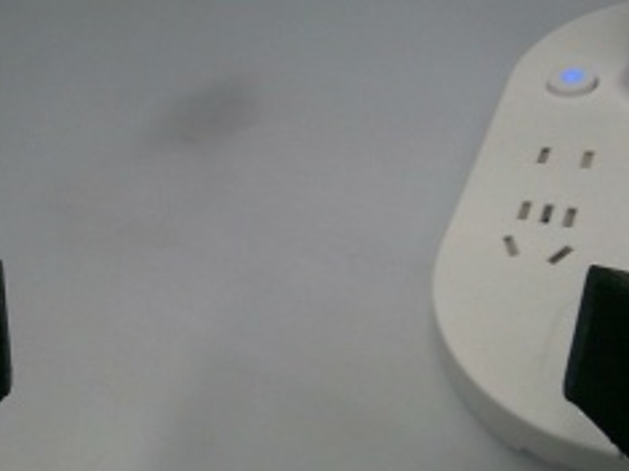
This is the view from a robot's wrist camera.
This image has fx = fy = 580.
(1) Find the depth of the white tabletop at pixel (196, 317).
Solution: 24.4 centimeters
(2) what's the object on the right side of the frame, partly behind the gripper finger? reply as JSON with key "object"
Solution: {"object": "white power strip"}
(3) Where along the depth axis is point (164, 68), counting from the camera?
Solution: 36.8 centimeters
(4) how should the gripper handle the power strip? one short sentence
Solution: Grip it by the outer sides of its casing and keep the fingertips out of the socket slots.
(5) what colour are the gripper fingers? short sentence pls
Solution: The gripper fingers are black.
